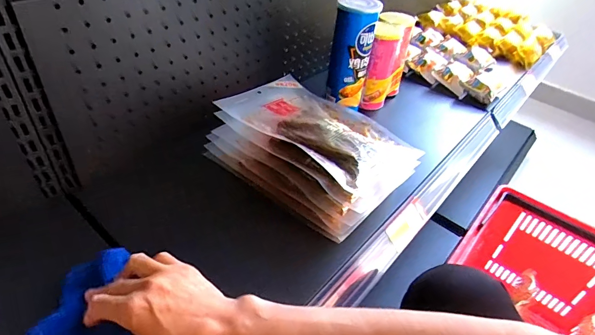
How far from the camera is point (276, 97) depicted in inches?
22.91

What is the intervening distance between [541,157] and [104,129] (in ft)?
4.036

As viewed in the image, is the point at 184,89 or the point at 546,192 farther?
the point at 546,192

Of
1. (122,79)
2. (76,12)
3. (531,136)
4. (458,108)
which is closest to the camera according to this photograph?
(76,12)

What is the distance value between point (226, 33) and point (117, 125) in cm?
21.1

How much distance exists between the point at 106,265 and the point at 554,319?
934 millimetres

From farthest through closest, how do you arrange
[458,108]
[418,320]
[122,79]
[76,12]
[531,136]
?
[531,136] → [458,108] → [122,79] → [76,12] → [418,320]

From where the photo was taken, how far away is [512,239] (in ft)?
2.764

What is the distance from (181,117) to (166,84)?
61 mm

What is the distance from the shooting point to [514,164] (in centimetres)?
106.6

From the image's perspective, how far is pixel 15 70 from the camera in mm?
393

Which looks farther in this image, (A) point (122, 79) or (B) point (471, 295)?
(A) point (122, 79)

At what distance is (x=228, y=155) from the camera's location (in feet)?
1.837

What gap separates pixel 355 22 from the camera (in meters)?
0.568

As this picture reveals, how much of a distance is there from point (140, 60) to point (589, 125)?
1.353 meters

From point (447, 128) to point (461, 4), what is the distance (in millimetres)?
515

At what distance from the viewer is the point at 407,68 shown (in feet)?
2.704

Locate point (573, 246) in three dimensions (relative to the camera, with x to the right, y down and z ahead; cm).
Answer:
(56.3, 16.1, 76.1)

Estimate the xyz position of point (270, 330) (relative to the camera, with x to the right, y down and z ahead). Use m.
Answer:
(-0.023, 0.137, 0.315)

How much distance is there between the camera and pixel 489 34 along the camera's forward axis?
92.2 cm

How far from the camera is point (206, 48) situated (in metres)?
0.559

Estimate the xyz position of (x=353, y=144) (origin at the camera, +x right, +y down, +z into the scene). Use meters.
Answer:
(0.075, -0.030, 0.497)

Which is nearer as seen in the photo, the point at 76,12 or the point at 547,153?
the point at 76,12
